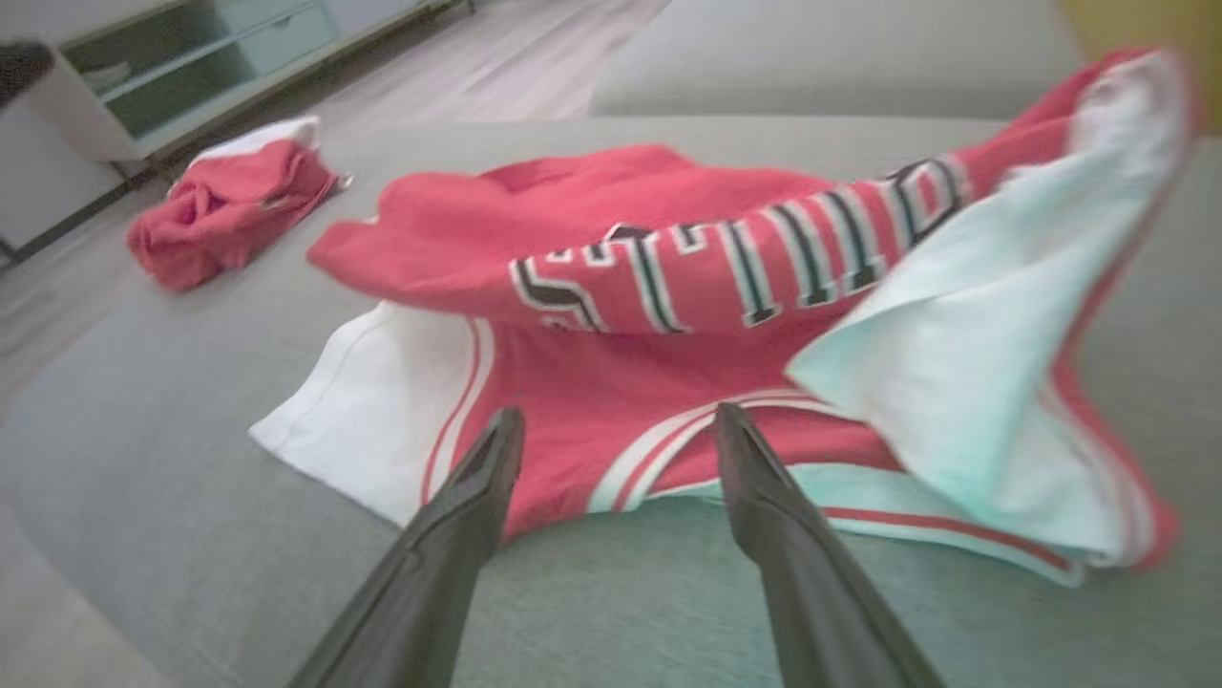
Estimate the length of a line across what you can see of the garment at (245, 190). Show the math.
Real size ≈ 17.2 cm
Edge pixels: (146, 271), (317, 133)
Size in pixels = √((317 − 146)² + (271 − 133)²) = 220 px
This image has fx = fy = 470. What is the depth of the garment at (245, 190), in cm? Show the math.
Distance from the camera = focal length × real size / size in pixels = 470 × 17.2 / 220 = 36.7 cm
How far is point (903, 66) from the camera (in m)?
0.462
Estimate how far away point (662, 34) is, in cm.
60.8
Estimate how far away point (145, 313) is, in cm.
35.0
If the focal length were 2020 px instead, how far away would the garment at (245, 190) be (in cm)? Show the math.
Distance from the camera = focal length × real size / size in pixels = 2020 × 17.2 / 220 = 157.9 cm
